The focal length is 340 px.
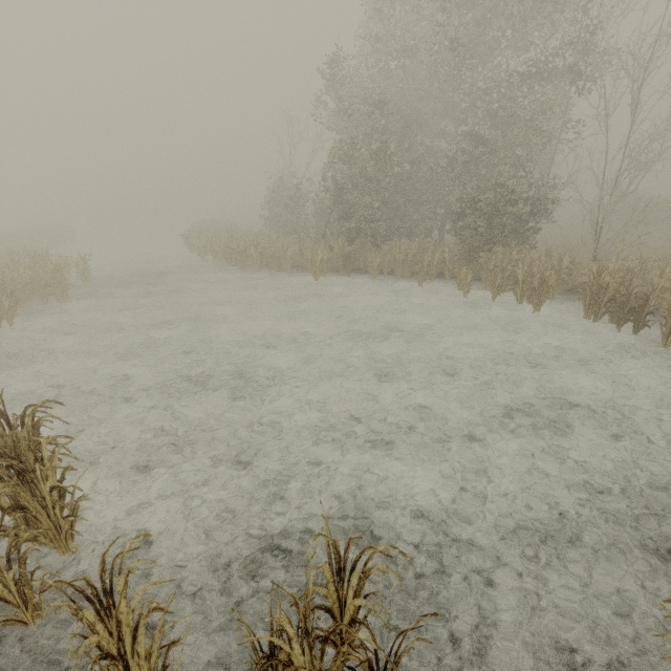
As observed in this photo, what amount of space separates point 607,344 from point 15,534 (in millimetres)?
12840

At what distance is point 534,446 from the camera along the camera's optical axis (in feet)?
19.0

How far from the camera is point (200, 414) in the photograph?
6984 mm

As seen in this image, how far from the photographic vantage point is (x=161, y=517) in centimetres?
473

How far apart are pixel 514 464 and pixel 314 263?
13143mm

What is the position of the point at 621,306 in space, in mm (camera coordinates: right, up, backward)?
(8496, 857, -9977)

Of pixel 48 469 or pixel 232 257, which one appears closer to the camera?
pixel 48 469

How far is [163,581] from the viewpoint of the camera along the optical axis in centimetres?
270

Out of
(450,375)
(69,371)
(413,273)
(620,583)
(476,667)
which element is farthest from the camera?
(413,273)

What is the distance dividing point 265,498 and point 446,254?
14257 millimetres

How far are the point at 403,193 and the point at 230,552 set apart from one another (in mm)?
20321

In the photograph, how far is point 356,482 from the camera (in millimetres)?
5191

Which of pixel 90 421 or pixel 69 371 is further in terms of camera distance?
pixel 69 371

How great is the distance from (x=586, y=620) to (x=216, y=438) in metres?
5.65

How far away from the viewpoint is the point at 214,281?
17734mm

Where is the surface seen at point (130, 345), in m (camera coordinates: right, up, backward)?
(-6.37, -0.31, -10.42)

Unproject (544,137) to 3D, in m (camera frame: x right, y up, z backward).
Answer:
(9.50, 8.98, -15.24)

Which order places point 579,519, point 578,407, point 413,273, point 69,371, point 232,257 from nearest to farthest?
point 579,519
point 578,407
point 69,371
point 413,273
point 232,257

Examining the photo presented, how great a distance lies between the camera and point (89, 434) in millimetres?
6492

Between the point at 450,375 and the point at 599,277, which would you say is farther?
the point at 599,277

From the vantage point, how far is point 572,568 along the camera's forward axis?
392cm

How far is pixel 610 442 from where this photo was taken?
5.80 meters

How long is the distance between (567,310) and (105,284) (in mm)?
21255
